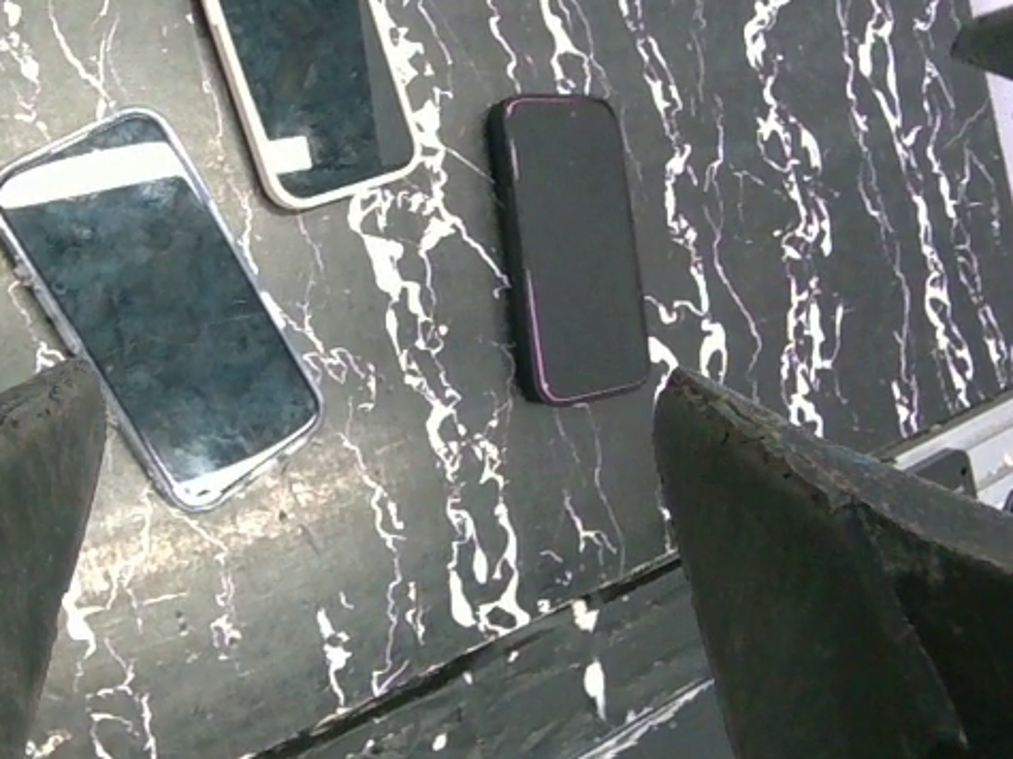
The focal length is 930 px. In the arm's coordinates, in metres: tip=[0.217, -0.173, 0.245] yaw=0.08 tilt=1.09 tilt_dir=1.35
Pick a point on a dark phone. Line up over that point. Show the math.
Dark phone: at (555, 135)
Spot straight below the gripper: (81, 396)
Offset right in the image ≈ 0.221 m
Offset up in the image ≈ 0.130 m
Image right, in the arm's axes = (cos(yaw), sin(yaw)) = (cos(0.08), sin(0.08)) = (0.997, 0.080)
Image up, in the arm's axes = (-sin(yaw), cos(yaw)) = (-0.080, 0.997)
Move = offset right * image right + offset up * image up = 0.221 * (0.997, 0.080) + 0.130 * (-0.080, 0.997) = (0.210, 0.147) m
New position = tip + move = (0.217, -0.173) + (0.210, 0.147) = (0.427, -0.026) m
Distance to move = sqrt(0.210^2 + 0.147^2) = 0.256 m
Lined up before moving (within 0.02 m)? 0.256 >= 0.02, so no
